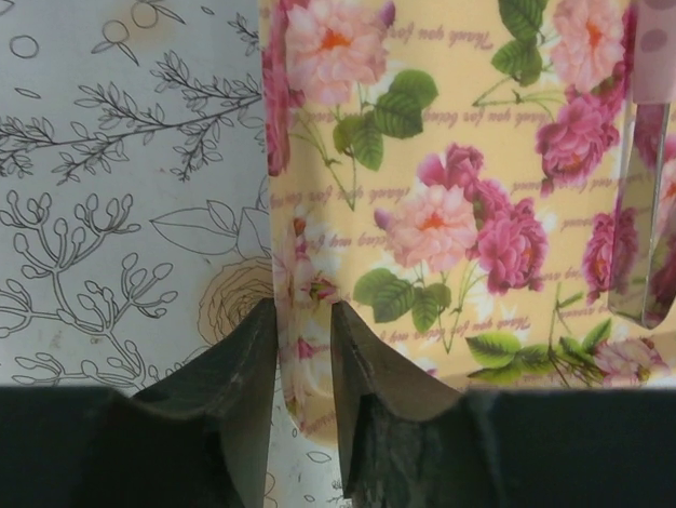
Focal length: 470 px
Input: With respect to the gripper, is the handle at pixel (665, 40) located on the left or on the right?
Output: Easy: right.
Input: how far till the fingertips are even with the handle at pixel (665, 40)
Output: About 2.8 in.
